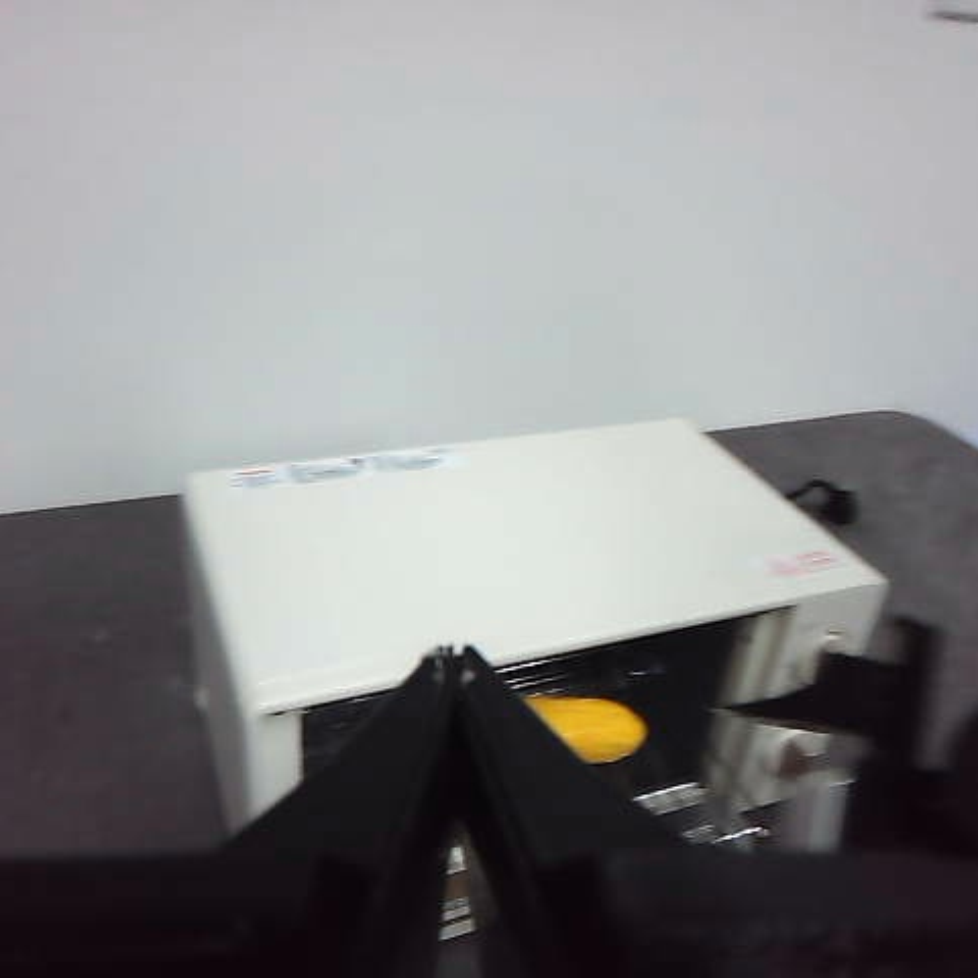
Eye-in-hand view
Which way is the oven @ [500, 530] from the gripper, left or right? -> right
Find the gripper displacement, left-right and up-down in the camera view, that aligns it with the corn @ [587, 726]. -> right by 75 mm and down by 239 mm
how far ahead along the gripper direction is the oven @ [500, 530] -> 385 mm
By how much should the gripper move forward to bring its tips level with the corn @ [587, 726]? -> 341 mm
